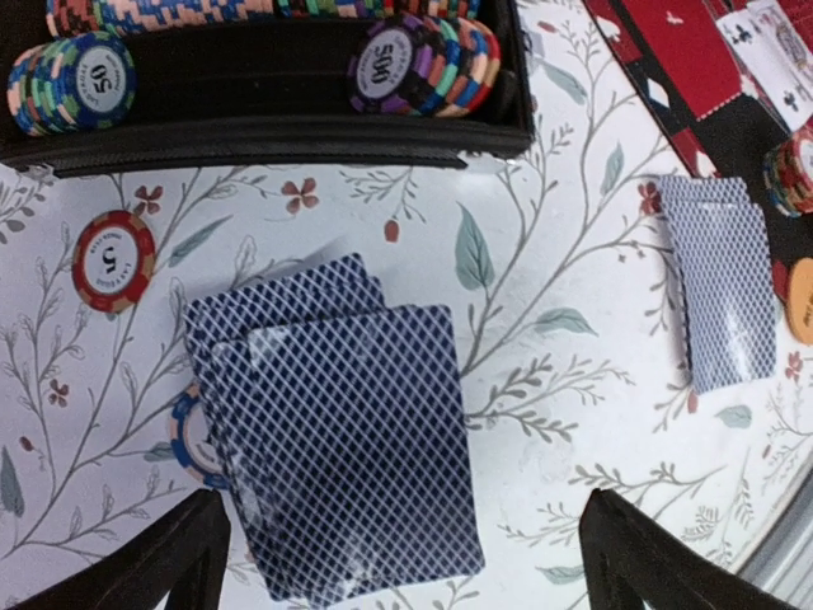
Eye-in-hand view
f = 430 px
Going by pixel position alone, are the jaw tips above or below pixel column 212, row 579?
In the photo, the jaw tips are above pixel column 212, row 579.
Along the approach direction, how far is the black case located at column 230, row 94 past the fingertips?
That'd be 4.1 in.
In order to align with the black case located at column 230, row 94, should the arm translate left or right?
Going by the photo, left.
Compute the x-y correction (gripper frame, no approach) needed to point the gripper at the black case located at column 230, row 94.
Move 2.7 in left and 3.8 in up.
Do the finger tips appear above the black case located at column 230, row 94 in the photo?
No.
